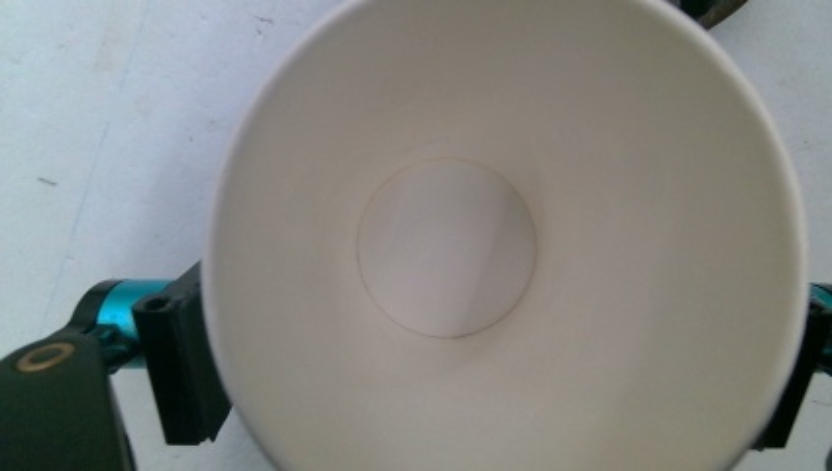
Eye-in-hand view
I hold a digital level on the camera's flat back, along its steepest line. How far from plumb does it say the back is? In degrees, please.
88 degrees.
